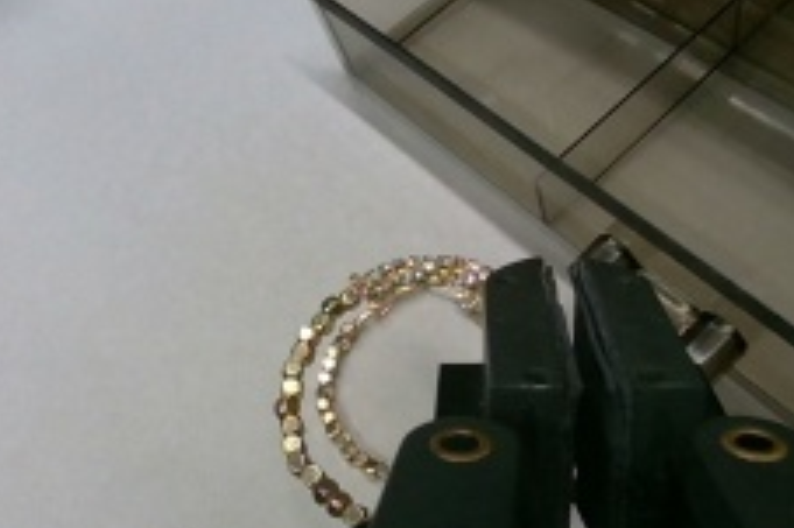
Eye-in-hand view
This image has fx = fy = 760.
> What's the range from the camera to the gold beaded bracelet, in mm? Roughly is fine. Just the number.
169
